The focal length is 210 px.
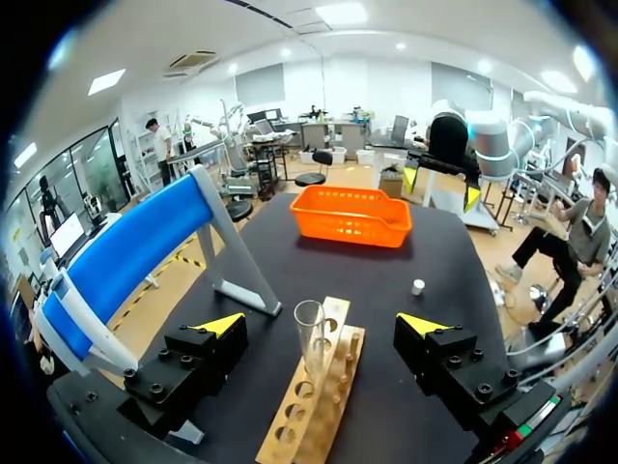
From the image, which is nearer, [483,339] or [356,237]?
[483,339]

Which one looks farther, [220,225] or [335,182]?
[335,182]

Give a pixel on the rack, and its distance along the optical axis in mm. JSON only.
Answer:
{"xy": [309, 415], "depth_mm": 155}

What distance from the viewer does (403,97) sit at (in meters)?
3.656

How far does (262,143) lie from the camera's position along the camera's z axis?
6.579ft

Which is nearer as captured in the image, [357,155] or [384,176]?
[384,176]

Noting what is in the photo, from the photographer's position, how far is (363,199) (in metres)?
0.568

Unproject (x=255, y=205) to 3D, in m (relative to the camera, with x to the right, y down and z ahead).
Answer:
(-0.786, -0.454, 2.429)

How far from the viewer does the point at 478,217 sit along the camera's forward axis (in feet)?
5.794

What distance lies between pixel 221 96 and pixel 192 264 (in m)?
5.328

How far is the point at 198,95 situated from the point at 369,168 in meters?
4.645

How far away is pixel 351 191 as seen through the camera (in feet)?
1.860

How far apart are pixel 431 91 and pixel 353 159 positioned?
2.849 meters

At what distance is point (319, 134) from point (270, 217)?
3.599 meters

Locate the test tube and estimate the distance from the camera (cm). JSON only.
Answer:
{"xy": [310, 339], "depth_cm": 14.0}

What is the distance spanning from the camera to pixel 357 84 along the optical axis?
374.7 cm

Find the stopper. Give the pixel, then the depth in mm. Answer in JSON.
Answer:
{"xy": [417, 288], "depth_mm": 356}

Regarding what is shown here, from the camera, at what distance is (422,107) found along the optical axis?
3.688m

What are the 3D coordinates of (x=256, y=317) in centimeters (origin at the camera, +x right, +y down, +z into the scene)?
(-11.7, 14.1, 35.3)

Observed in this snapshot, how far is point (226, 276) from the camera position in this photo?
43.7 centimetres
